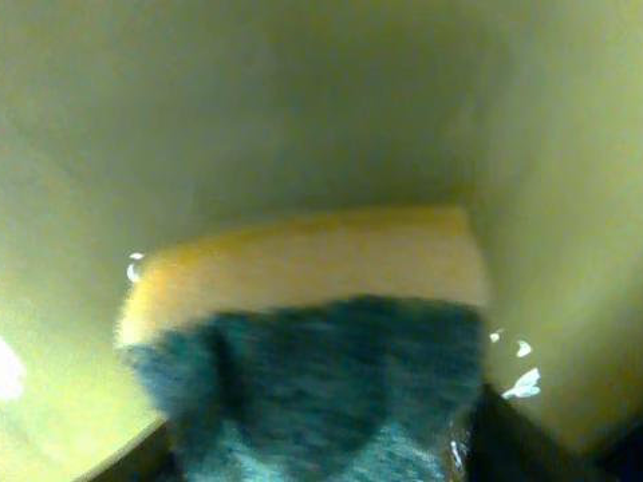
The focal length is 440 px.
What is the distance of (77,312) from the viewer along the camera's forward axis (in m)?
0.09

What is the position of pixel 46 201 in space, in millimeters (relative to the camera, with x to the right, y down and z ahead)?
(-47, -7, 78)

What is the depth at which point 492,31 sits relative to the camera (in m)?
0.06

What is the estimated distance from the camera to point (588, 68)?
6.4 centimetres

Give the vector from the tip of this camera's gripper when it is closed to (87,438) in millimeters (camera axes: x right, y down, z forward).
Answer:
(-59, 12, 8)

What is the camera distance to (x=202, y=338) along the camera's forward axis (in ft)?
0.23

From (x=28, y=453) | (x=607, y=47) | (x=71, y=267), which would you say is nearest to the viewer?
(x=607, y=47)

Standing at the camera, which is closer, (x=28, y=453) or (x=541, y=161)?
(x=541, y=161)

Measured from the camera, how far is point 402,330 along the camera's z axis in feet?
0.21

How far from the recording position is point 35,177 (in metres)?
0.08

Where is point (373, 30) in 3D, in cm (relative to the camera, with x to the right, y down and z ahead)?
(0.8, -3.1, 6.4)

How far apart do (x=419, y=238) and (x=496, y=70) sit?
0.094 feet

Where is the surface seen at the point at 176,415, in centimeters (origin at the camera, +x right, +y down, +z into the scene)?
(-2.3, 2.8, 7.0)

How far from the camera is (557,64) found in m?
0.06

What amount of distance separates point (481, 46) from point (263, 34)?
0.108 ft

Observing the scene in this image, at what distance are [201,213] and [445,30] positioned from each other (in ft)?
0.16

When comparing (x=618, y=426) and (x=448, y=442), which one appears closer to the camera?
(x=448, y=442)

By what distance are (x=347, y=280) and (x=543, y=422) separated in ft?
0.22

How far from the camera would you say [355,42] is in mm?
65

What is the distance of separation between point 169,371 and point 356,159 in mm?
46

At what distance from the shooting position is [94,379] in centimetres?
9.5

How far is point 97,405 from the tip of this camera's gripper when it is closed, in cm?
5.5

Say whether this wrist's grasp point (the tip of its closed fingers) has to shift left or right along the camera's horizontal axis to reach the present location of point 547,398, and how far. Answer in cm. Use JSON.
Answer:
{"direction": "right", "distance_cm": 4.5}

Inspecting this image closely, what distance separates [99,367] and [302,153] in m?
0.06

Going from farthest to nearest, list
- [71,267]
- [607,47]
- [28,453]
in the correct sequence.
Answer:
[28,453]
[71,267]
[607,47]
